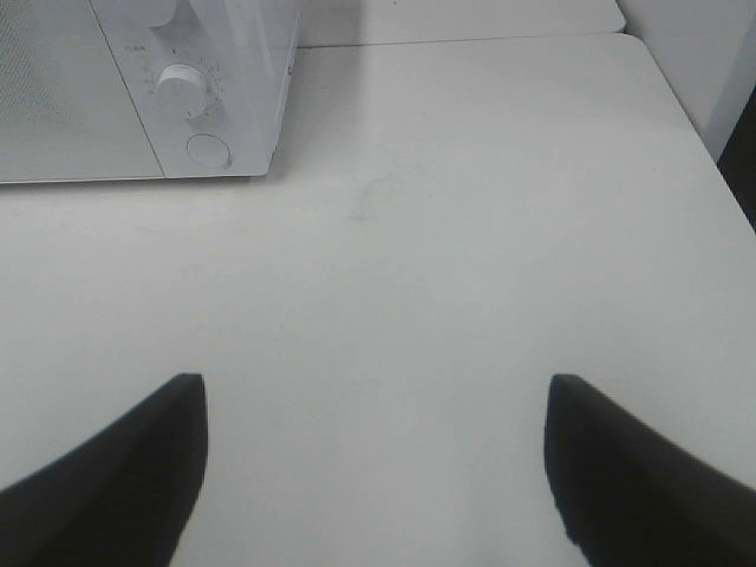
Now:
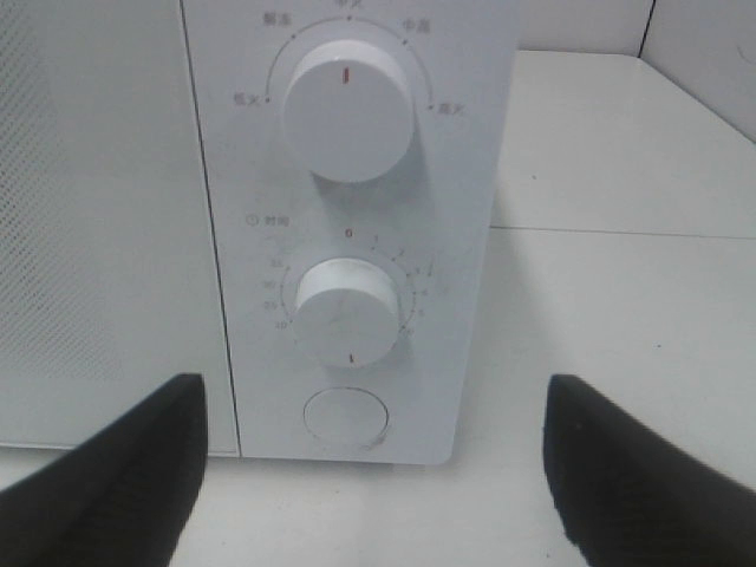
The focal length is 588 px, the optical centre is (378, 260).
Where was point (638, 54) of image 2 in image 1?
out of view
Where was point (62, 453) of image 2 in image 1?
[78, 183]
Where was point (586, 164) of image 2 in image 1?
out of view
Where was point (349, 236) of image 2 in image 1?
[174, 53]
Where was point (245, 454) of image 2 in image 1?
[167, 176]
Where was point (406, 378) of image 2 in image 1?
[229, 126]
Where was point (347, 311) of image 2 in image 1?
[179, 89]
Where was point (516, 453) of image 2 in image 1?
[316, 172]
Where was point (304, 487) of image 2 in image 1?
[201, 192]
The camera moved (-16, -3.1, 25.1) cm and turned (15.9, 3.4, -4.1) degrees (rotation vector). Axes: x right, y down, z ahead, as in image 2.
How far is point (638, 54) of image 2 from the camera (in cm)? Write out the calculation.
Match in image 1: out of view, so can't triangulate
Depth by eye ≈ 98.2 cm
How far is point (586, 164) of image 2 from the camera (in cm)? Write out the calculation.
Match in image 1: out of view, so can't triangulate
Depth by eye ≈ 61.6 cm
